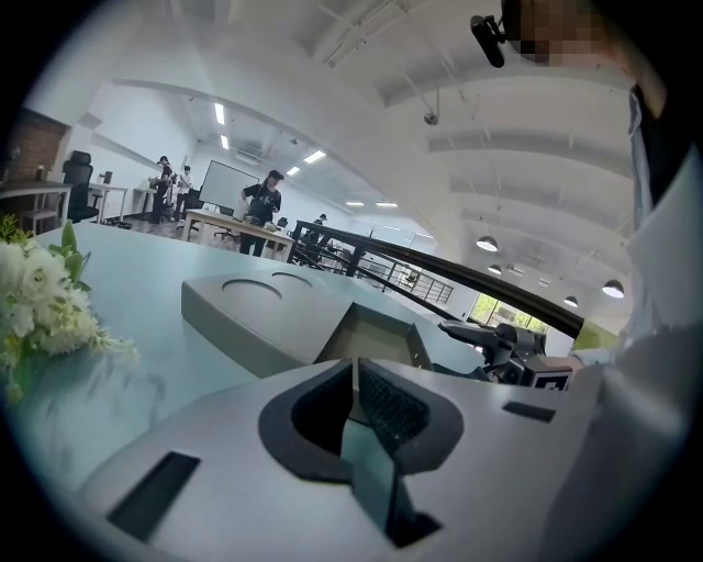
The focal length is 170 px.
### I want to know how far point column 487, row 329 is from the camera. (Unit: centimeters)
18.7 centimeters

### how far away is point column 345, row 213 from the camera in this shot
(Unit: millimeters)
5839 millimeters

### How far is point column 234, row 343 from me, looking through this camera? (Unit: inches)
5.4 inches

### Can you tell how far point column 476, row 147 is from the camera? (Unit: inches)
86.8 inches

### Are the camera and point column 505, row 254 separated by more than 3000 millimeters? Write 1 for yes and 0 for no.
1

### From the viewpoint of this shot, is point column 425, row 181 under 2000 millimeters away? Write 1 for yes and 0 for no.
0

